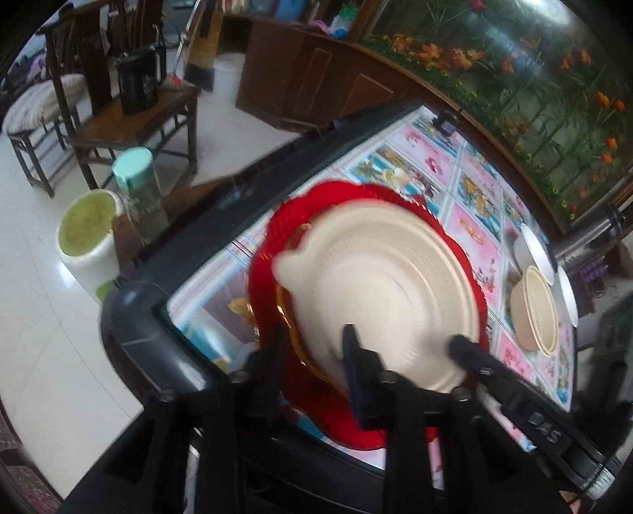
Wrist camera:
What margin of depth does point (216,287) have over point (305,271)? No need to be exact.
Looks like 28 mm.
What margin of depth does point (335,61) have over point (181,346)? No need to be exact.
Looks like 876 mm.
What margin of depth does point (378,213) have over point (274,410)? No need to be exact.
Looks like 87 mm.
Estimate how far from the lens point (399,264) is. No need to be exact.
It's 174 mm away.
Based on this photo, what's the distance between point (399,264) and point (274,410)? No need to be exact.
138 mm
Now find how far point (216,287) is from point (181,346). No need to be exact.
48 mm or so.
